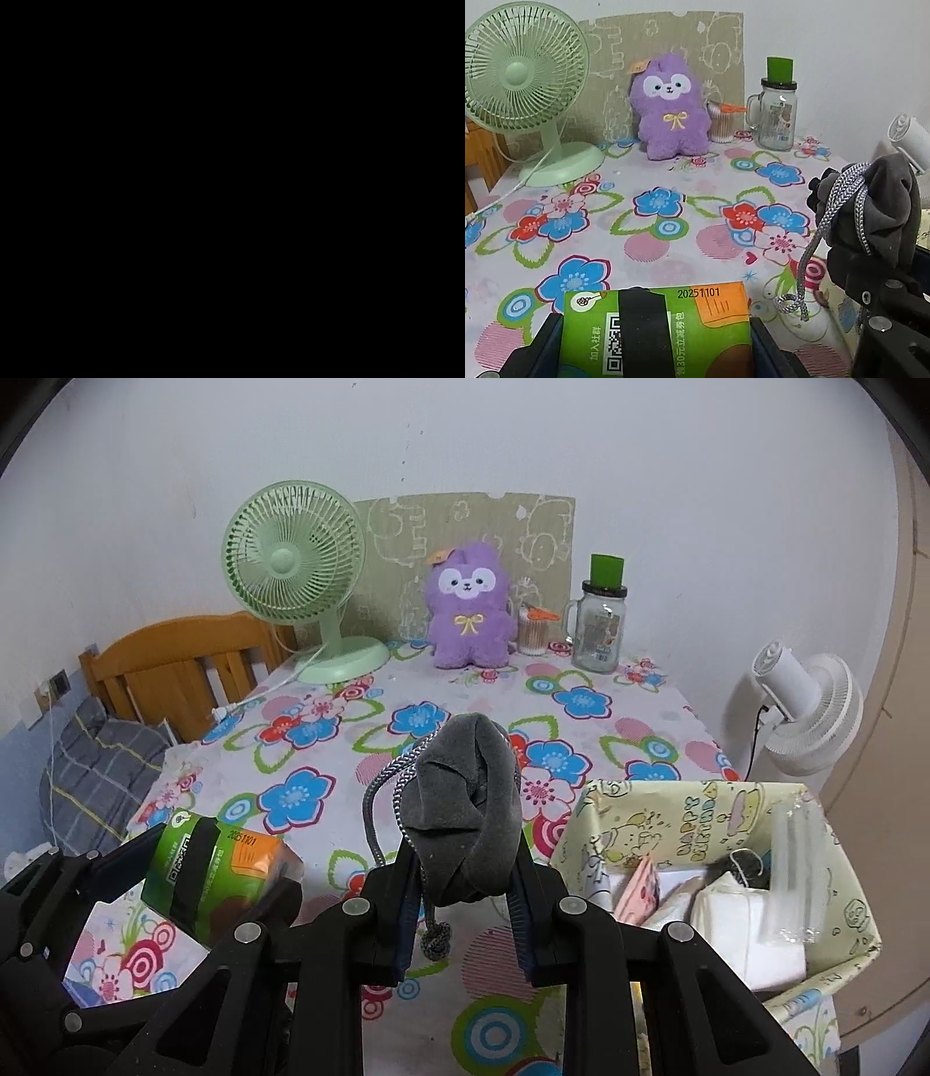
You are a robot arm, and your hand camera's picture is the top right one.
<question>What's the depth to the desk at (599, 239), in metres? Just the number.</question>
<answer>0.366</answer>
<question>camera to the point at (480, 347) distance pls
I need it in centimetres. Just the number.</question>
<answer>21.2</answer>
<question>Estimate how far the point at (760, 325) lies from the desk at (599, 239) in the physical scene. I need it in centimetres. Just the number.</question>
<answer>30.1</answer>
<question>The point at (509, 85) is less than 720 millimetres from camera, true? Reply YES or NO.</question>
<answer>YES</answer>
